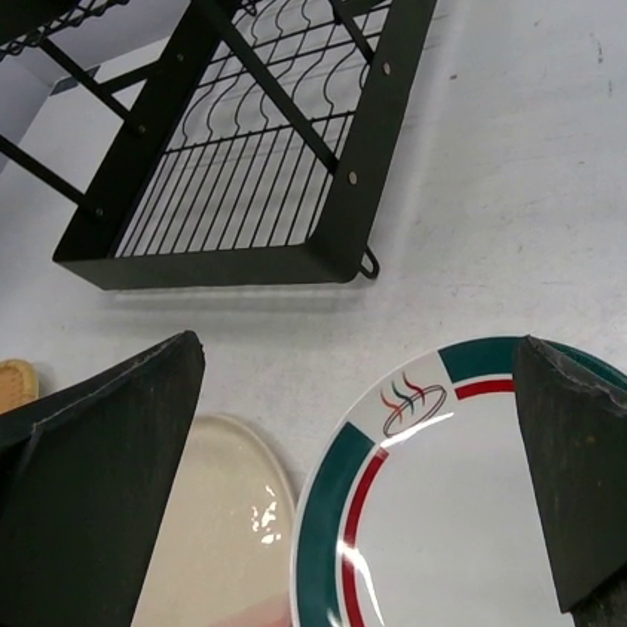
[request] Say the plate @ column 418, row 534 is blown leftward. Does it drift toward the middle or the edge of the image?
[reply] the middle
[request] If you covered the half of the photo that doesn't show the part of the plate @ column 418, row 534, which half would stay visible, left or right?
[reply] right
